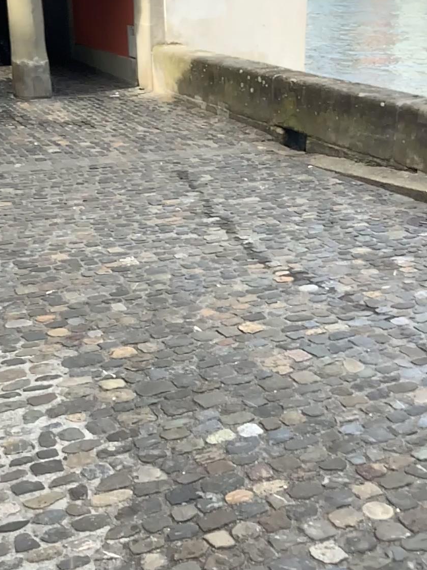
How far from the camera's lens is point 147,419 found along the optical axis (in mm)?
2841

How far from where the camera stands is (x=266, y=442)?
8.94 ft

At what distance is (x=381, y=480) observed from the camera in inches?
99.2

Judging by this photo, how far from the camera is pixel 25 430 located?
2.75 m

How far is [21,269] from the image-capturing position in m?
4.14

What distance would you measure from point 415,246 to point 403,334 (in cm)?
126

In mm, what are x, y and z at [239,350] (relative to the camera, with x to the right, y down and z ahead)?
(107, 268, 3364)

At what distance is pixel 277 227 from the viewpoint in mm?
4970

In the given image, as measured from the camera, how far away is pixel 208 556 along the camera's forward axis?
219 cm

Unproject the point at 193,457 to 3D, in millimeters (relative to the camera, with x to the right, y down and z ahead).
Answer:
(-64, 554, 2629)

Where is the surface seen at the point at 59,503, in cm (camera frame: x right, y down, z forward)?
(-45, 64, 240)

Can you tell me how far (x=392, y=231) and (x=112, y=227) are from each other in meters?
1.69

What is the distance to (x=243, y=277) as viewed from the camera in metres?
4.15

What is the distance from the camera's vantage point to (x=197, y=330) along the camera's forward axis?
11.6 feet
